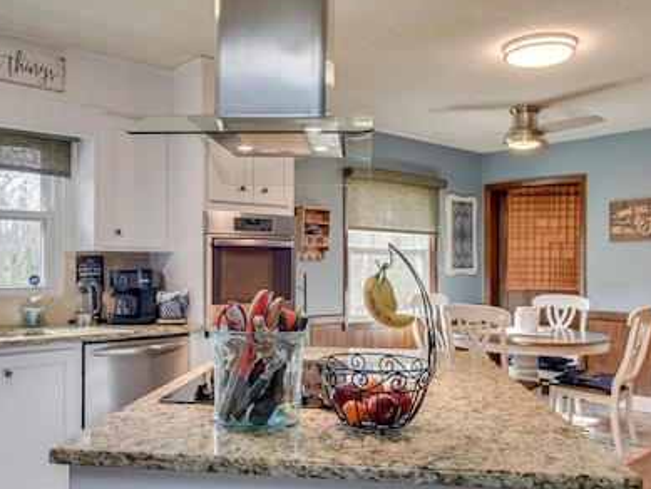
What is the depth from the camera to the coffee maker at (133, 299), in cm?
351.0
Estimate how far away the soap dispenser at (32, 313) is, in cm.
327.7
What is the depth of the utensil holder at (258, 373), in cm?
128.3
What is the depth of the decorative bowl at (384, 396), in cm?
126.6
